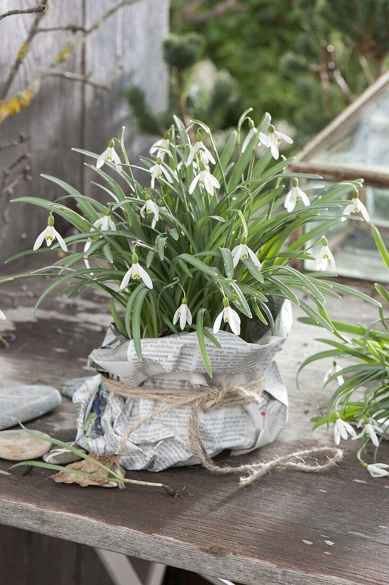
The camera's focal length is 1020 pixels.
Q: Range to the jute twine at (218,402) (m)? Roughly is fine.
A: That's 0.87 metres.
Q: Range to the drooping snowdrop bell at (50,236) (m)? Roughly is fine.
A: That's 0.83 metres.
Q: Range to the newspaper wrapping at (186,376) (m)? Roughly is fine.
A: That's 0.87 metres.
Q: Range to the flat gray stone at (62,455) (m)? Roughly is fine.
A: That's 0.90 metres.
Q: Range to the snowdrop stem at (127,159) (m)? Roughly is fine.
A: That's 0.86 metres.
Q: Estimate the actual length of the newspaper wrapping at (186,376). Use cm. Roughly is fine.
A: Approximately 18 centimetres.
